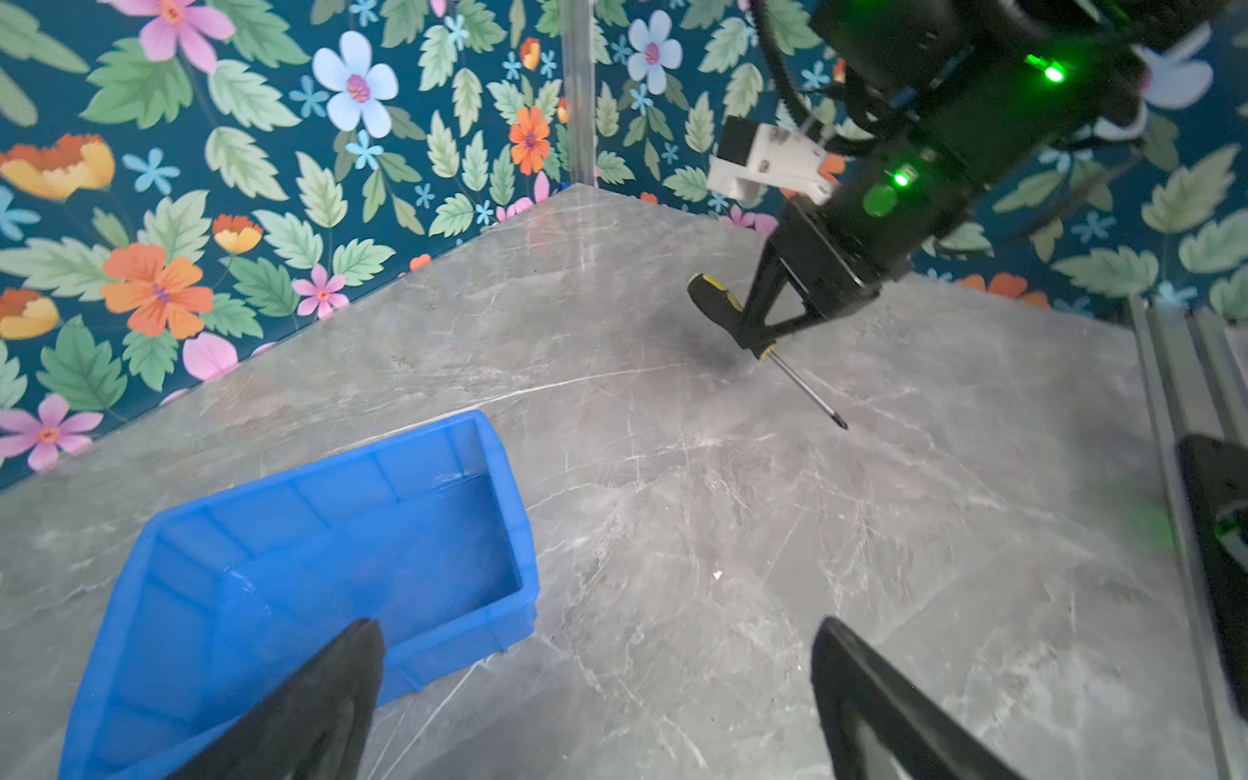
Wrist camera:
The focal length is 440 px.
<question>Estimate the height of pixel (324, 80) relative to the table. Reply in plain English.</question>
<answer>Pixel (324, 80) is 19.3 centimetres above the table.</answer>
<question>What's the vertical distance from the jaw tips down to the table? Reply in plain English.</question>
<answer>The tool tip's height over the table is 17.2 centimetres.</answer>
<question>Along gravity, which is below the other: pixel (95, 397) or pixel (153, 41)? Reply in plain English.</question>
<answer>The one that's lower is pixel (95, 397).</answer>
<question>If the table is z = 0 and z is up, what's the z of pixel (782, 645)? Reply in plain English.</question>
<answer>Relative to the table, the height of pixel (782, 645) is 0.0 centimetres.</answer>
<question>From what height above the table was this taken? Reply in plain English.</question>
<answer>The lens's height over the table is 27.4 centimetres.</answer>
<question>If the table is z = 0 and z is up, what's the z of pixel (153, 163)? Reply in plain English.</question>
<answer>Relative to the table, the height of pixel (153, 163) is 16.3 centimetres.</answer>
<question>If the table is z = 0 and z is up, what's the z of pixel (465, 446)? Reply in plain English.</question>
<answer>Pixel (465, 446) is 3.9 centimetres above the table.</answer>
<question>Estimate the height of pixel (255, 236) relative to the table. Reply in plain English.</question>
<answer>Pixel (255, 236) is 8.7 centimetres above the table.</answer>
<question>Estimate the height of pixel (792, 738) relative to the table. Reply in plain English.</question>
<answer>Measured up from the table, pixel (792, 738) is at 0.0 centimetres.</answer>
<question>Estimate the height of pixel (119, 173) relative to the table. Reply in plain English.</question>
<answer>Relative to the table, the height of pixel (119, 173) is 16.3 centimetres.</answer>
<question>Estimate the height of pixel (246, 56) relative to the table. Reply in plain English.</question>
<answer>Relative to the table, the height of pixel (246, 56) is 22.0 centimetres.</answer>
